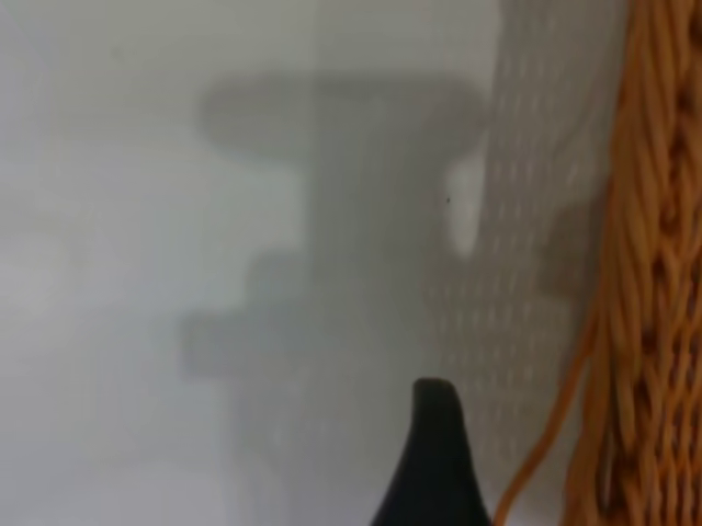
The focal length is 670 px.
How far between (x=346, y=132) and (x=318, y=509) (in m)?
0.134

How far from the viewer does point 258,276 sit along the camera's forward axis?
23.2 centimetres

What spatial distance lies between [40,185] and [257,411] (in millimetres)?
106

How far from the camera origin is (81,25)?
22.3cm

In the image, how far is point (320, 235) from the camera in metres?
0.230

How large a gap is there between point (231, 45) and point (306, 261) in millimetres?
76

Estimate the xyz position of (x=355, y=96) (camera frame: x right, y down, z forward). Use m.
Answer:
(-0.001, -0.059, 0.225)

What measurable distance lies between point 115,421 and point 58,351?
0.103 feet

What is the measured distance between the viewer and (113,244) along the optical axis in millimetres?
230

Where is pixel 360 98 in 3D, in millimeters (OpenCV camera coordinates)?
(1, -58, 225)

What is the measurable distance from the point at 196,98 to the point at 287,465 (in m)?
0.131

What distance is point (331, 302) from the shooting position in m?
0.233

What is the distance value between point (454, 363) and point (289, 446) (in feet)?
0.216

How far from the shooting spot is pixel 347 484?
0.241m

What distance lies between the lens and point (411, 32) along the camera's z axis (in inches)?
8.78

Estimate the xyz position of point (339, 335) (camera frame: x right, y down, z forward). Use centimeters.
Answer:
(-0.7, 2.3, 23.5)

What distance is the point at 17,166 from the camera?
227 millimetres

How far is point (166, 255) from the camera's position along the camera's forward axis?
231mm
